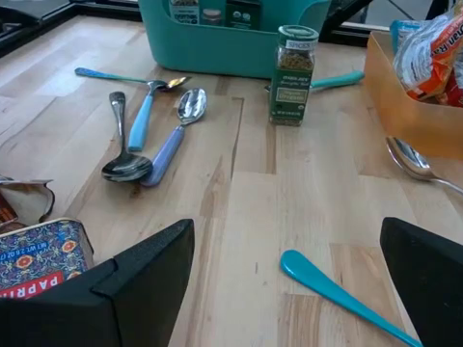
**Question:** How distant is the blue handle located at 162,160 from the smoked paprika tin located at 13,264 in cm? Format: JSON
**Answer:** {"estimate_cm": 15.5}

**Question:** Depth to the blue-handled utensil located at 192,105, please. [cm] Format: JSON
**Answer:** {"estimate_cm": 37.9}

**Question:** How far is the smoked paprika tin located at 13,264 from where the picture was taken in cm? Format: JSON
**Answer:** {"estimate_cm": 17.1}

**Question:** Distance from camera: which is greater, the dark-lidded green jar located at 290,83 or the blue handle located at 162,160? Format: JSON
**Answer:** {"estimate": "dark-lidded green jar"}

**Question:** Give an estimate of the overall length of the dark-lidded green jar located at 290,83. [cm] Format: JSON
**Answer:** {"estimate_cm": 11.1}

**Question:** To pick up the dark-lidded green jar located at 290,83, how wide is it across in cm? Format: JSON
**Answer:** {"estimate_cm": 4.1}

